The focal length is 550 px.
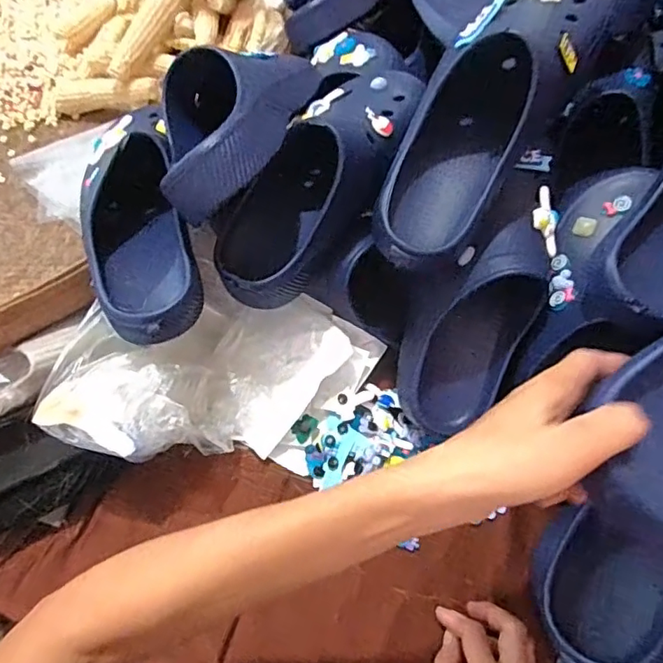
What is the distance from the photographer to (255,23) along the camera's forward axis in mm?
768

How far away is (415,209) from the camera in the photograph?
0.466 m

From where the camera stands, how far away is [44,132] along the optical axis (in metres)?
0.780

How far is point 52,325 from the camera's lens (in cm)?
53.3

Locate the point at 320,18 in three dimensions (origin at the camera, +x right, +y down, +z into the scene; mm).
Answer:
(-14, -398, 715)

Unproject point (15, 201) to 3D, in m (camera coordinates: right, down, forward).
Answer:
(-0.399, -0.163, 0.690)

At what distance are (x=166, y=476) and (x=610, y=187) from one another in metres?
0.500

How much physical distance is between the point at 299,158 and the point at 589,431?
377mm

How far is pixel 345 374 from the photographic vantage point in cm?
57.1

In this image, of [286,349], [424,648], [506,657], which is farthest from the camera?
[286,349]

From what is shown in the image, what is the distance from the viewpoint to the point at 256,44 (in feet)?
2.442

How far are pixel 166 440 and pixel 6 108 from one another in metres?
0.612

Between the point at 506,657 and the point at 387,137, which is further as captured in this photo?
the point at 387,137

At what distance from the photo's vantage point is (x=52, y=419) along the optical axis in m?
0.456

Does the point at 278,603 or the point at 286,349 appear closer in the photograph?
the point at 278,603

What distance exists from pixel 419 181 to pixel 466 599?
366 mm

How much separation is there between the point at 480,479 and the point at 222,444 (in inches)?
11.67

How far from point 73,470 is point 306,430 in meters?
0.223

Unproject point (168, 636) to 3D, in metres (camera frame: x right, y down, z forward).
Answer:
(-0.090, 0.169, 0.299)

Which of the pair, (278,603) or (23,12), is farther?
(23,12)

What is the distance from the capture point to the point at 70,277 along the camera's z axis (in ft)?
1.716

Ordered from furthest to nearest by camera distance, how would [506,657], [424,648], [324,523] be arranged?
[424,648] > [506,657] > [324,523]

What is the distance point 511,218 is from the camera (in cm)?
49.9
